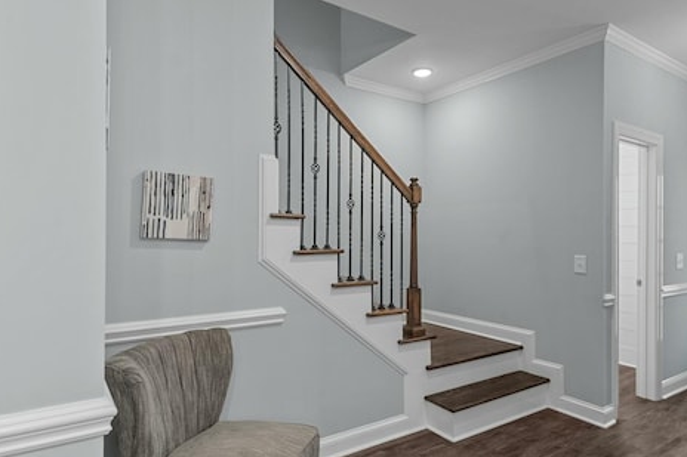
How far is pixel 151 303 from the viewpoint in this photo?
2.09 metres

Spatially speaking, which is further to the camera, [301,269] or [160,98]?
[301,269]

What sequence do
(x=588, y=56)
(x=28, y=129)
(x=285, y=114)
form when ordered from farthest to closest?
(x=285, y=114) > (x=588, y=56) > (x=28, y=129)

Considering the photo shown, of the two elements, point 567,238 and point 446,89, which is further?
point 446,89

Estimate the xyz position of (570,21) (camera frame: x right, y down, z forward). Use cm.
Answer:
(154, -140, 293)

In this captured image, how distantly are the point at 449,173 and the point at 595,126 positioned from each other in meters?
1.49

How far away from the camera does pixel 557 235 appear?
3327 mm

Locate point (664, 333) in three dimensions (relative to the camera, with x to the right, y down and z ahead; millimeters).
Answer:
(2648, 866, 3606)

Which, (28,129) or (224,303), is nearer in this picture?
(28,129)

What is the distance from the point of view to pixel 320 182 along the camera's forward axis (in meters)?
4.04

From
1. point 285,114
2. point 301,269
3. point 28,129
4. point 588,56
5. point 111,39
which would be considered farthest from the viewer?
point 285,114

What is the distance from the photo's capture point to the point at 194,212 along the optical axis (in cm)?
216

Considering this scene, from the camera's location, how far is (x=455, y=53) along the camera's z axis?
3.52 metres

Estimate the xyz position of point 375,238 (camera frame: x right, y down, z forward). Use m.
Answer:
(0.32, 0.10, 4.37)

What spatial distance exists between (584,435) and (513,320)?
988 millimetres

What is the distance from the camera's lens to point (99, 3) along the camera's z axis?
1.19 metres

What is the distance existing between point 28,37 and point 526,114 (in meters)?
3.37

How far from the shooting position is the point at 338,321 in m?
2.63

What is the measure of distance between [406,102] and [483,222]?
1.49 m

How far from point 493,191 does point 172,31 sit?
2801mm

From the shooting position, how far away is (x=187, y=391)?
1914 millimetres

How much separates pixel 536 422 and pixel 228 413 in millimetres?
2171

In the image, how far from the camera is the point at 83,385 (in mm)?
1188
